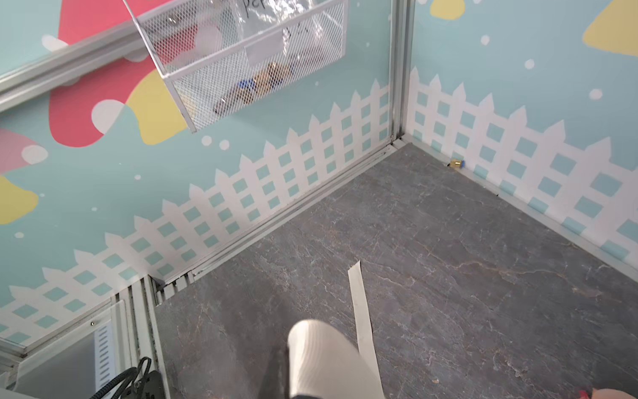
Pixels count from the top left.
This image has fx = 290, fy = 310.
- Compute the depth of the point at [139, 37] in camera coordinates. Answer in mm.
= 374
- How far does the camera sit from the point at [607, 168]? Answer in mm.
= 487
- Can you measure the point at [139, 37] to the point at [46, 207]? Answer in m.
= 0.307
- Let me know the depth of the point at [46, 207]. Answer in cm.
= 43.1
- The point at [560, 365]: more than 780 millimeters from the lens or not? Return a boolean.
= False
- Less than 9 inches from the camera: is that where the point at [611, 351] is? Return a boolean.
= False
